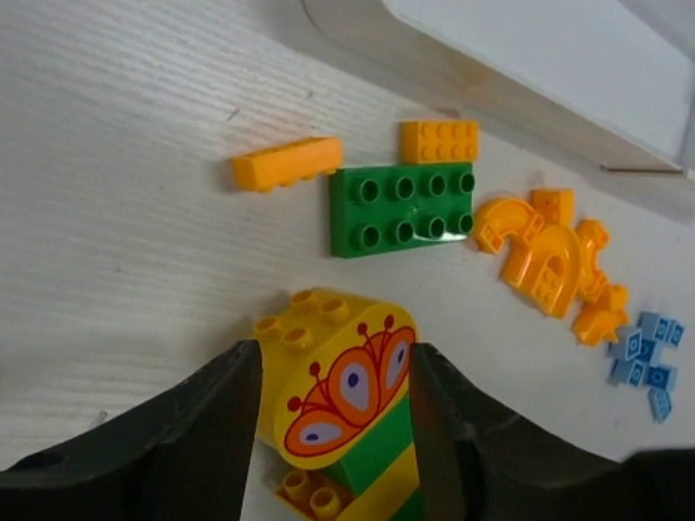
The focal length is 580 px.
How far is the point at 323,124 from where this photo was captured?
20.2 cm

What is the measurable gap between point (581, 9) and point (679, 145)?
0.120 metres

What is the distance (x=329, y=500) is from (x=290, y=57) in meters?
0.146

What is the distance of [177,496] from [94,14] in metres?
0.130

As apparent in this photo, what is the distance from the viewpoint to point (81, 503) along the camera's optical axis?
5.3 cm

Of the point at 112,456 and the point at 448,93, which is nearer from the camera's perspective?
the point at 112,456

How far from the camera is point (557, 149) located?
0.277 m

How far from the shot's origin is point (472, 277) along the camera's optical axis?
10.14 inches

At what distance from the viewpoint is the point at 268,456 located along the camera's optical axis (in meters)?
0.209

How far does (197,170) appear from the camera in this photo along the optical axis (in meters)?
0.179

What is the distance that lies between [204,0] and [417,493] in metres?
0.179

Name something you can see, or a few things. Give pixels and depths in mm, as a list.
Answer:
- yellow flower brick [332, 371]: 175 mm
- green plate [405, 207]: 215 mm

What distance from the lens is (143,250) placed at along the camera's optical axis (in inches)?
6.81

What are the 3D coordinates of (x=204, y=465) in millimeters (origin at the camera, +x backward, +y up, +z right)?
(-96, -34, -24)

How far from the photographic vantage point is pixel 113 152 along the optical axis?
16.5cm

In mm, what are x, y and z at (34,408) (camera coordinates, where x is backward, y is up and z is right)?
(-162, -41, -87)

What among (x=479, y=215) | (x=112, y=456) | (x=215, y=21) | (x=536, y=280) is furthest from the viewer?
(x=536, y=280)

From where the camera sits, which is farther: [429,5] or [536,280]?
[536,280]
